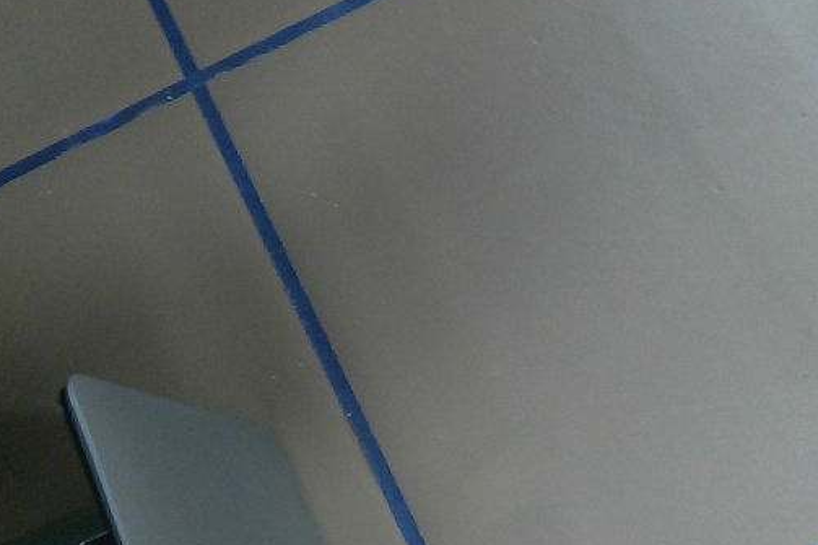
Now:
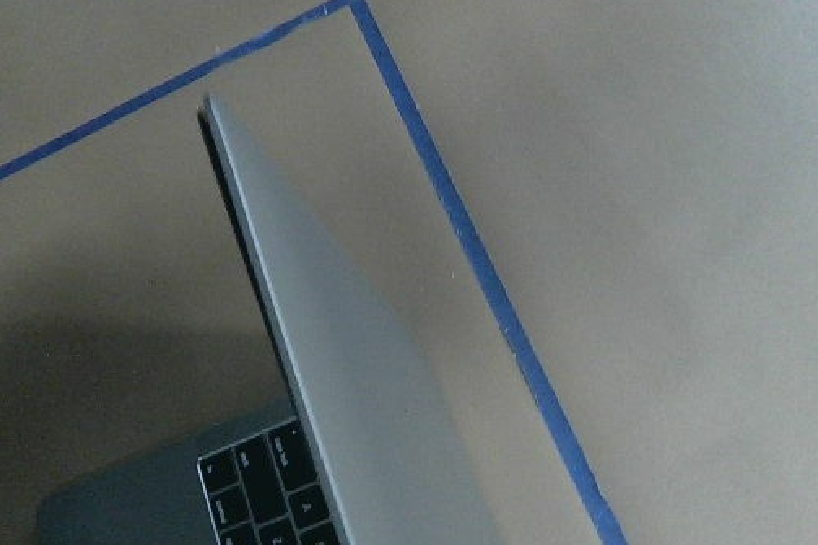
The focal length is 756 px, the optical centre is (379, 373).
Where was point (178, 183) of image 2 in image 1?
[36, 269]
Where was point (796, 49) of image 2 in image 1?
[586, 157]
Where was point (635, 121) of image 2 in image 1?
[453, 220]
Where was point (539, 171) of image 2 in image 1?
[372, 266]
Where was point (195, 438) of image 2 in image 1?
[76, 524]
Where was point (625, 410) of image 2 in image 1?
[447, 483]
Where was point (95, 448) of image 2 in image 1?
out of view
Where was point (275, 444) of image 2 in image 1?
hidden
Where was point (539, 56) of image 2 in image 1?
[369, 153]
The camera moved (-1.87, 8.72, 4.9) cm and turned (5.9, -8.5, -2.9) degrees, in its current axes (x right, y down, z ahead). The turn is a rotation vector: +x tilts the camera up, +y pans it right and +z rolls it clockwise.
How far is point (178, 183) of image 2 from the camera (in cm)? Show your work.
In image 1: (36, 269)
Lens distortion: small
With the camera's turn undone = (36, 269) rotated by (-5.9, 8.5, 2.9) degrees = (169, 338)
Shift in y = 338 - 183 = 155 px
Pixels from centre = 338 - 373 = -35 px
Depth = (focal length * move down - pixels from centre * move ahead) / shift = (756 * 8.72 - (-35) * 4.9) / 155 = (6592.32 - (-171.5)) / 155 = 6763.82 / 155 = 43.6 cm
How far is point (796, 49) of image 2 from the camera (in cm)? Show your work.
In image 1: (586, 157)
Lens distortion: small
With the camera's turn undone = (586, 157) rotated by (-5.9, 8.5, 2.9) degrees = (715, 244)
Shift in y = 244 - 49 = 195 px
Pixels from centre = 244 - 373 = -129 px
Depth = (focal length * move down - pixels from centre * move ahead) / shift = (756 * 8.72 - (-129) * 4.9) / 195 = (6592.32 - (-632.1)) / 195 = 7224.42 / 195 = 37.0 cm
